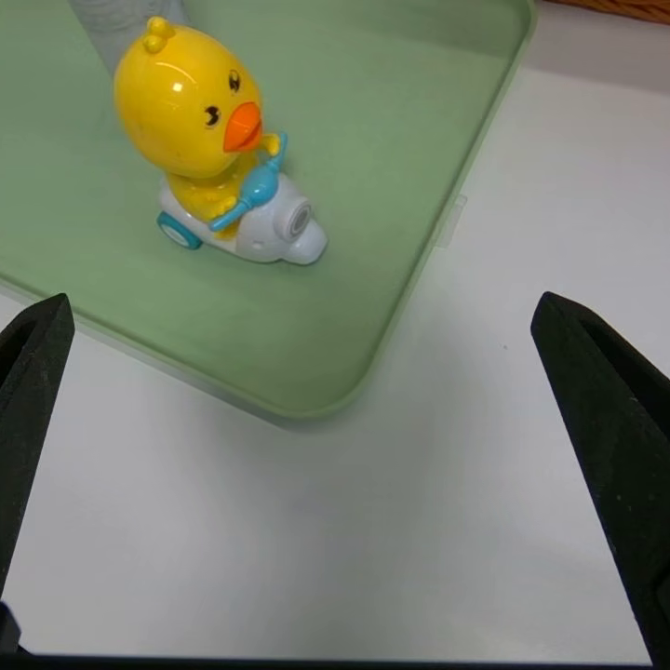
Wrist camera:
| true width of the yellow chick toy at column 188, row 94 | 7 cm |
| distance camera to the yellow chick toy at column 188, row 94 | 22 cm |
